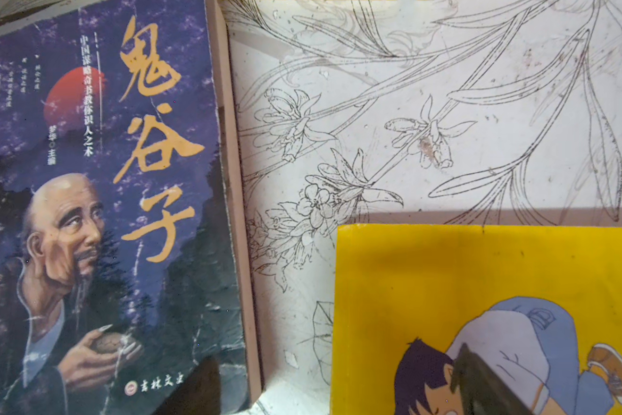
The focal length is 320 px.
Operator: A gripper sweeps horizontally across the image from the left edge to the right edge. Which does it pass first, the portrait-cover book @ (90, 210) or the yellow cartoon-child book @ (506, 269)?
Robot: The portrait-cover book.
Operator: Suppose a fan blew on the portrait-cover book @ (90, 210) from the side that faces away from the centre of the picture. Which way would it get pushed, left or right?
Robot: Right.
